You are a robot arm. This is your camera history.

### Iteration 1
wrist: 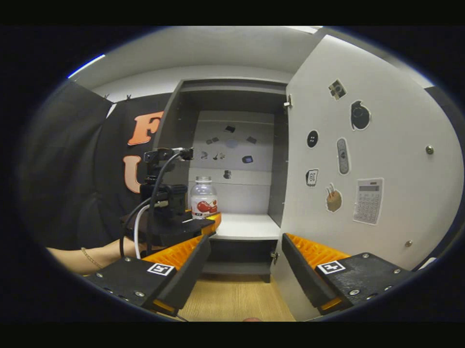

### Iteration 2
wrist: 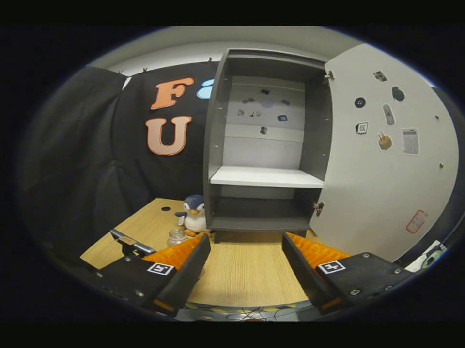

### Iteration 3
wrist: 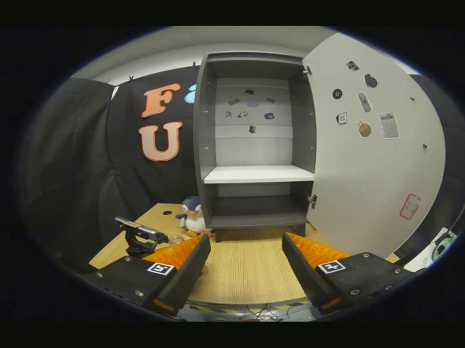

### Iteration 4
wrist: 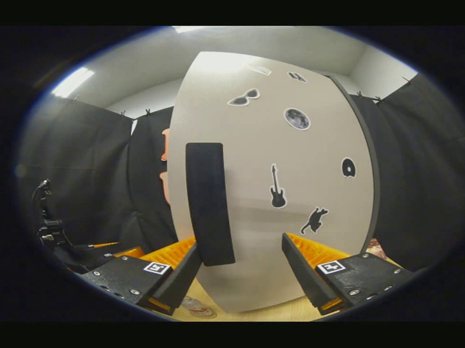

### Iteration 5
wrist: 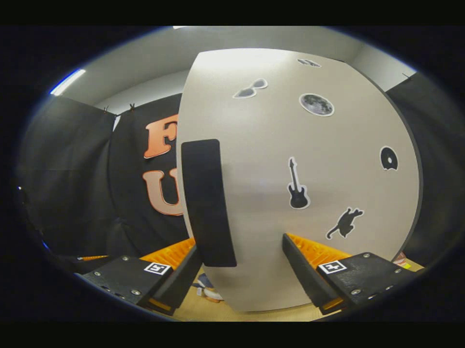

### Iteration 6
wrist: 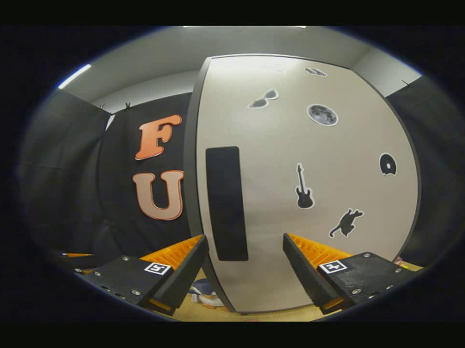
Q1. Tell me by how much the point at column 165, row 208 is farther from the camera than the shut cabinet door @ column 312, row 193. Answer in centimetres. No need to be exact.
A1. 43 centimetres.

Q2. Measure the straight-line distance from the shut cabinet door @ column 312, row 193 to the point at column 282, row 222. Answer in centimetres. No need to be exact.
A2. 5 centimetres.

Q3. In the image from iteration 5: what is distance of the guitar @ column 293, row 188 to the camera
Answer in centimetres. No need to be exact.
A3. 15 centimetres.

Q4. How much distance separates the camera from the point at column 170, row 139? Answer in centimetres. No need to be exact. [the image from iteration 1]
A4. 45 centimetres.

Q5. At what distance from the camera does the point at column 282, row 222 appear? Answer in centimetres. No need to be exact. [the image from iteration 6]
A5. 15 centimetres.

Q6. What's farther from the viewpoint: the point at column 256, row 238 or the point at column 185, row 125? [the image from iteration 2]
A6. The point at column 185, row 125.

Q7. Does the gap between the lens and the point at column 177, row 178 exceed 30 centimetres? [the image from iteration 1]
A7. Yes.

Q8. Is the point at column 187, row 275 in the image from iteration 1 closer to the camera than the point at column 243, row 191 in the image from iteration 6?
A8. Yes.

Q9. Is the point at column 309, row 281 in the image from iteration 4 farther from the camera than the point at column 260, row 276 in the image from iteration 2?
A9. No.

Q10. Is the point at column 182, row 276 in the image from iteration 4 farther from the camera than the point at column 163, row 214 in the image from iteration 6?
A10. No.

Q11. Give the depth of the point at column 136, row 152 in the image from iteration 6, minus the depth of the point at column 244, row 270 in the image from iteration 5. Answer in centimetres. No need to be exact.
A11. 44 centimetres.

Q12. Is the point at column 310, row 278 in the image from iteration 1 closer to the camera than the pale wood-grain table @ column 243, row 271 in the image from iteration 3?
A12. Yes.

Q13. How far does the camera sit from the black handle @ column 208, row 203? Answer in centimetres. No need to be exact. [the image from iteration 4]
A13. 12 centimetres.

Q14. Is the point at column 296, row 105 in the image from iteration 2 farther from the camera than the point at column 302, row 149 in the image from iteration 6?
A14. Yes.

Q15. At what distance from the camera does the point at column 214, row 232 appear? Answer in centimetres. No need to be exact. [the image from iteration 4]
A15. 12 centimetres.

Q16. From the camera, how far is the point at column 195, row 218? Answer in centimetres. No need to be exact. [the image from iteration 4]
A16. 12 centimetres.

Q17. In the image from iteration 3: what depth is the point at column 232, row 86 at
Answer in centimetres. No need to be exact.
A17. 63 centimetres.

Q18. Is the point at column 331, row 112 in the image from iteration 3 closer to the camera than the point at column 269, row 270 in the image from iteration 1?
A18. Yes.

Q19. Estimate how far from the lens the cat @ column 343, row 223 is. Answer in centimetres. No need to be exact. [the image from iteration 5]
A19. 14 centimetres.

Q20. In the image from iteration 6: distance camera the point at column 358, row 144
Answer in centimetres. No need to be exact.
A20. 15 centimetres.

